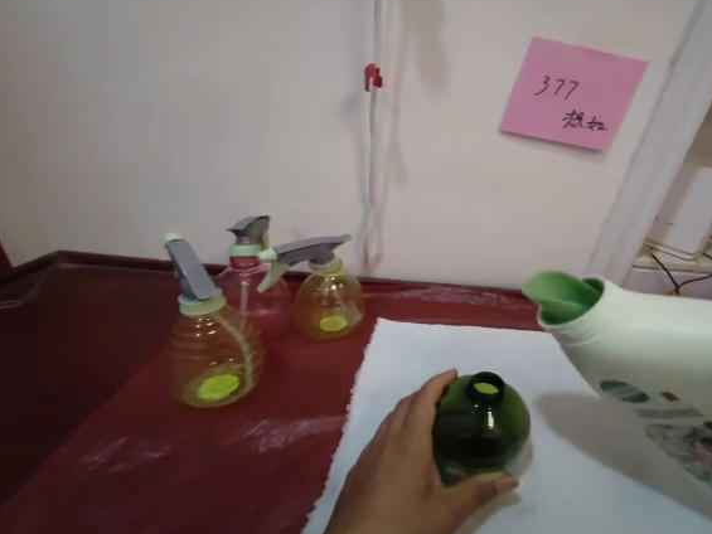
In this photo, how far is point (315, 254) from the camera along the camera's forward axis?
43.9 cm

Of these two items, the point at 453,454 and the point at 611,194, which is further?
the point at 611,194

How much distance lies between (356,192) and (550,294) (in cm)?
34.7

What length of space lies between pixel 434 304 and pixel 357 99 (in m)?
0.368

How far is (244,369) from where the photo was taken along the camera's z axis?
46.8 cm

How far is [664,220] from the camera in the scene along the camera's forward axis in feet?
1.685

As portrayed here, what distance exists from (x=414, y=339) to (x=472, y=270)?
0.166 meters

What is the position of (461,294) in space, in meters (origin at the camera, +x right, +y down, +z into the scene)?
(0.154, 0.056, 0.584)

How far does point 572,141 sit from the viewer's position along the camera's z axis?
16.07 inches

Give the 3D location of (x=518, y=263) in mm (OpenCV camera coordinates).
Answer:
(237, -1, 560)

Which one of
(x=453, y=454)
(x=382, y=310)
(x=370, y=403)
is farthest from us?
(x=382, y=310)

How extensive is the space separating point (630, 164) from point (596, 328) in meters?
0.357

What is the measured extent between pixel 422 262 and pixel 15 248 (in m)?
0.588

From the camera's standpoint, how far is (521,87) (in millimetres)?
384

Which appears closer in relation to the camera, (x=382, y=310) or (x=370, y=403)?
(x=370, y=403)

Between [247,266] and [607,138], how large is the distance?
462 mm

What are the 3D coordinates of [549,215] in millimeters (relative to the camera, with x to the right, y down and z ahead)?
(260, -87, 493)

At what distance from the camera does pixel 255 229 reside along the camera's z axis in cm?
47.8

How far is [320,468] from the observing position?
38.4cm

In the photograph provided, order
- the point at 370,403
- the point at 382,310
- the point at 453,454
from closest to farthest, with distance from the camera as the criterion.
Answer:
the point at 453,454, the point at 370,403, the point at 382,310

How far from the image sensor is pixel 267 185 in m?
0.543

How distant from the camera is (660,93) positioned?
0.346 meters
